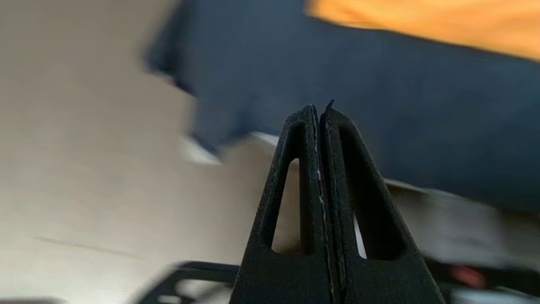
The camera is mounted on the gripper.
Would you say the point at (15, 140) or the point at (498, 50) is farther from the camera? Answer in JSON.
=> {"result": "point at (15, 140)"}
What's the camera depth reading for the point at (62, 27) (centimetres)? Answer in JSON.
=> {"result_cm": 91.1}
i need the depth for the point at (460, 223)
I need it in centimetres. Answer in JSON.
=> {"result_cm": 63.5}
